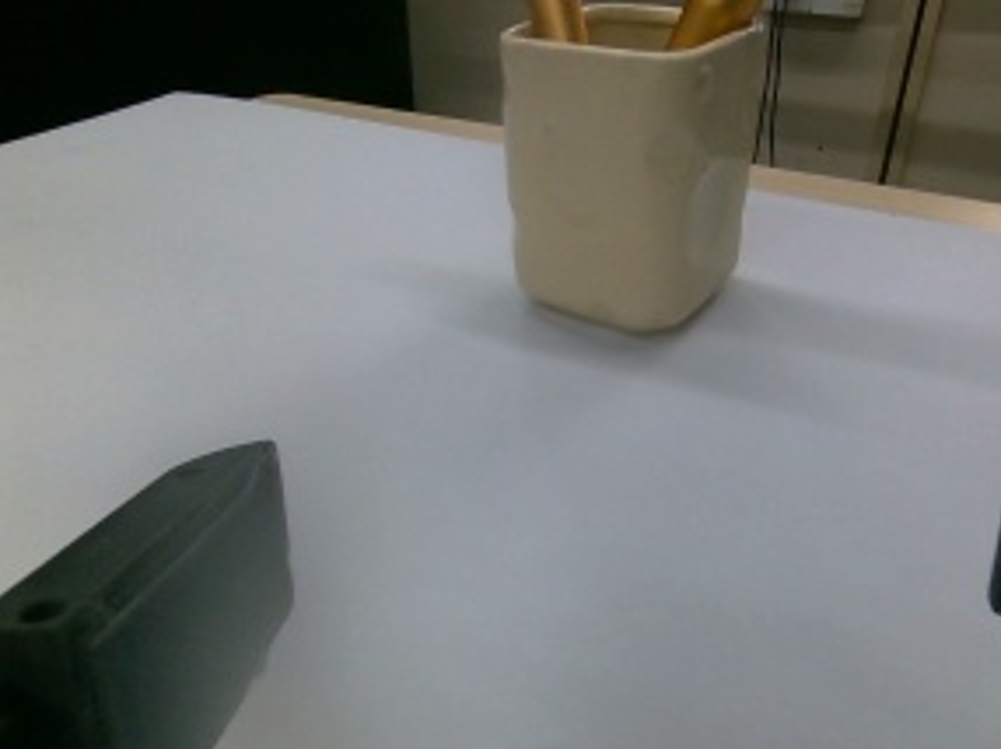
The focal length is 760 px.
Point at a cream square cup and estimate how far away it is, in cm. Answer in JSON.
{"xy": [628, 113], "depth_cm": 25.6}
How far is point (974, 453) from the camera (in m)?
0.249
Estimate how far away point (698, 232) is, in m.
0.290
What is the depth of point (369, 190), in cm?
45.0
